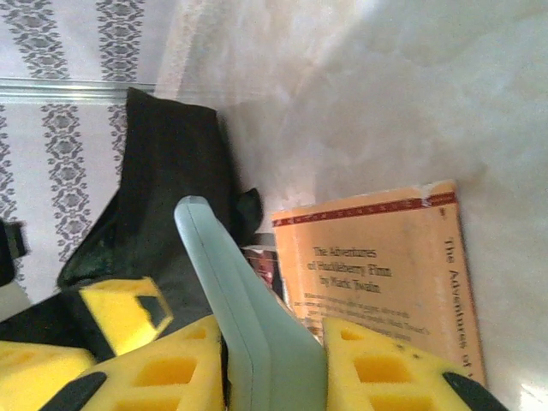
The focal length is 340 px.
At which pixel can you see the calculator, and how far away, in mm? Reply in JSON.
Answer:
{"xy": [244, 300], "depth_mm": 76}

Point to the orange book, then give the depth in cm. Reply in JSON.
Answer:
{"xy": [377, 266], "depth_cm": 14.9}

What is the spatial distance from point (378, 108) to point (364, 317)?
0.102 m

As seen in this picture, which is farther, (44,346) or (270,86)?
(270,86)

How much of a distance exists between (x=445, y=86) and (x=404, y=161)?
0.036 meters

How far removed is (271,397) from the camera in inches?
2.89

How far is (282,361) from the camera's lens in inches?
2.94

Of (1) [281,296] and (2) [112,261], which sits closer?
(1) [281,296]

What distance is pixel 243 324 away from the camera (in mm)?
75

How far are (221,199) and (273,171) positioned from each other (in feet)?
0.213

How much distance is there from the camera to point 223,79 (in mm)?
356

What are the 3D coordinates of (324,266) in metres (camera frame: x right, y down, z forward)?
(0.028, 0.031, 0.183)

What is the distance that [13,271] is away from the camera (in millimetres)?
202

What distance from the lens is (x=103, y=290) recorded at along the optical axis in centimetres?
20.7

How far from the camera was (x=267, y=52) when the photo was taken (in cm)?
26.1

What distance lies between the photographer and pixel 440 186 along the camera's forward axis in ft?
0.416

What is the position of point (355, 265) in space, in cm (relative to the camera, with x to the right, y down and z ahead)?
(3.9, 2.7, 16.1)

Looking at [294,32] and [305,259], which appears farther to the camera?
[294,32]

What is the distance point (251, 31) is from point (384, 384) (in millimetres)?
290
